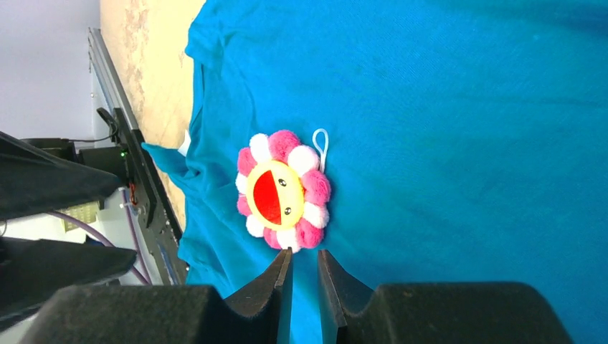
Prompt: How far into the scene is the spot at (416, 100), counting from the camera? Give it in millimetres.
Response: 120

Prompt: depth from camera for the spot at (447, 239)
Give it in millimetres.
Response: 119

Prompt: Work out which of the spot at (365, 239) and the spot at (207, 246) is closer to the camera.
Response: spot at (365, 239)

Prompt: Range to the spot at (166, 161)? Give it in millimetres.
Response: 293

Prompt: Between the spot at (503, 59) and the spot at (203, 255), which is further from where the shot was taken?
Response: spot at (203, 255)

